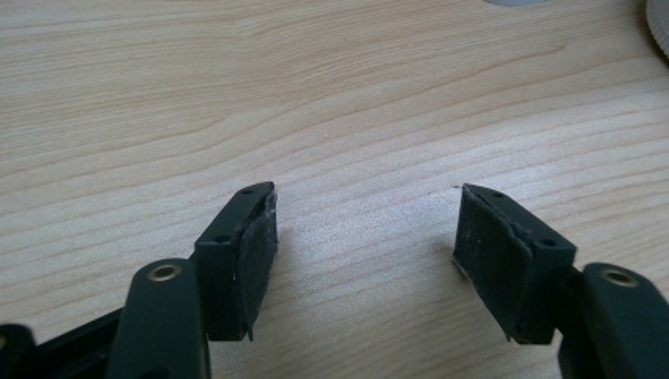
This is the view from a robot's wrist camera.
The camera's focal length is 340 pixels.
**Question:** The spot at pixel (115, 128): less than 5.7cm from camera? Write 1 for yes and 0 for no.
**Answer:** 0

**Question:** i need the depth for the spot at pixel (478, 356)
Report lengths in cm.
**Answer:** about 9cm

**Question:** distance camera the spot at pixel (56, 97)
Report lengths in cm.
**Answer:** about 14cm

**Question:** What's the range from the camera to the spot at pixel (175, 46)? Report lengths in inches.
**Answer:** about 6in

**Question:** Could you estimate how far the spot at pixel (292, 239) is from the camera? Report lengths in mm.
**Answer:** about 110mm

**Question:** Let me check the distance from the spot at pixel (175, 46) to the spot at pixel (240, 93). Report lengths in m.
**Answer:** about 0.05m

